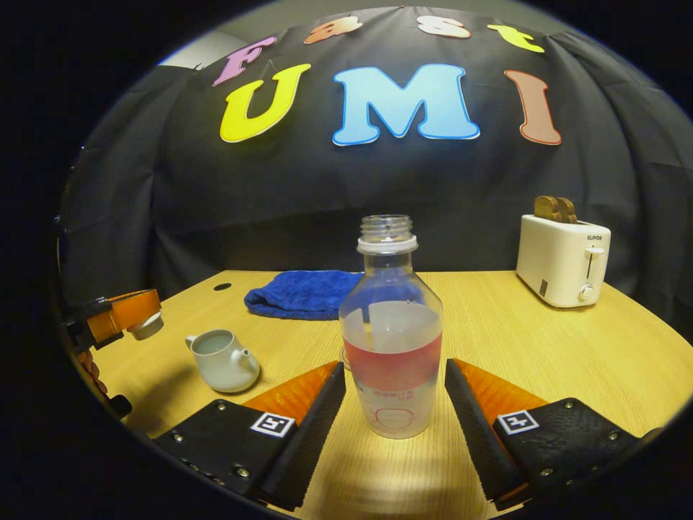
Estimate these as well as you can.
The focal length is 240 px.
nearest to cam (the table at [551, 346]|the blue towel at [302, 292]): the table
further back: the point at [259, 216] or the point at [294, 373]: the point at [259, 216]
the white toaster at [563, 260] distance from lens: 9in
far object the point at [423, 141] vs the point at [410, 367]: the point at [423, 141]
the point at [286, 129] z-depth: 22in
